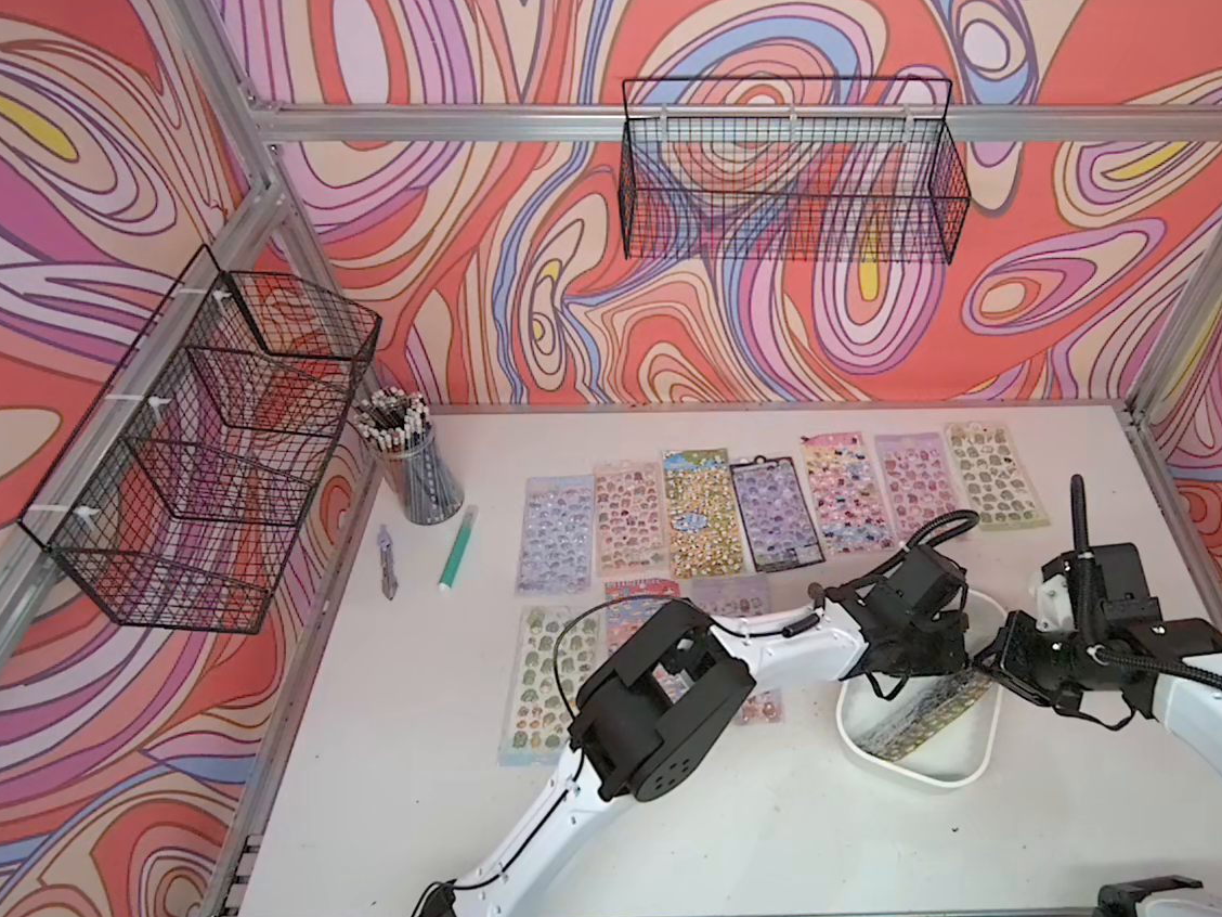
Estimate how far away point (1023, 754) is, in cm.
89.6
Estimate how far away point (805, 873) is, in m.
0.808
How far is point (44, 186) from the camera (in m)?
0.650
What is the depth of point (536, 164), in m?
0.974
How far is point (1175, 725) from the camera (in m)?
0.580
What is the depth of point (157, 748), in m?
0.780
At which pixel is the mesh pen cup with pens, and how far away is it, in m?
(394, 425), 0.965 m
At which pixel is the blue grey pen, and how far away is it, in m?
(385, 542), 1.054 m
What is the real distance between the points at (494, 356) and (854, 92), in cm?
62.3
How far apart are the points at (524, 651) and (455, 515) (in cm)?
23.9
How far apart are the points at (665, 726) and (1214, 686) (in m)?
0.388
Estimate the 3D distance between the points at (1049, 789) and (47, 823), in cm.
93.1
